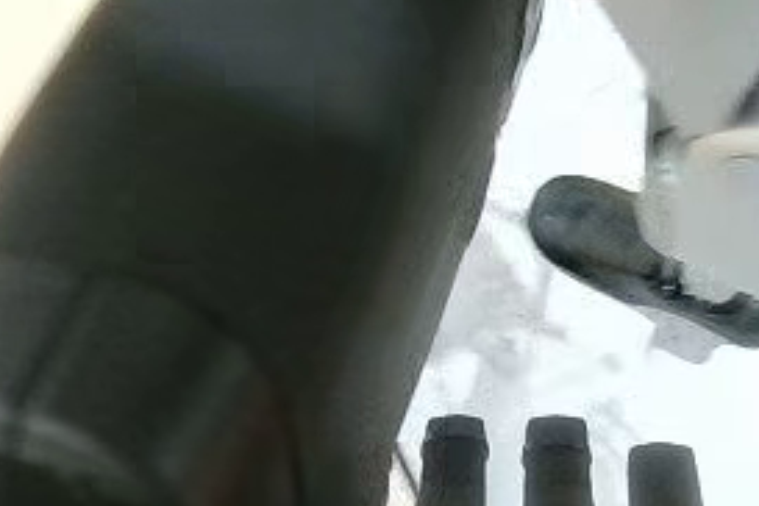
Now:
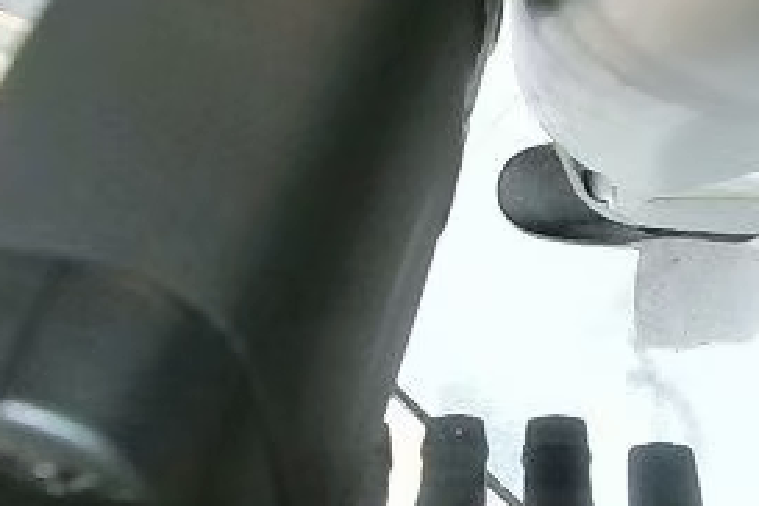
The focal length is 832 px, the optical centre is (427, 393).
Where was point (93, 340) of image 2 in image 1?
moved
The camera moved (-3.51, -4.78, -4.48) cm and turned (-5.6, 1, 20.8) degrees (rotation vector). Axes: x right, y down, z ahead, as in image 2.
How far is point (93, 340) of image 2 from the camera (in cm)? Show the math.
Match in image 1: it moved, so can't triangulate
Estimated depth ~ 5.0 cm
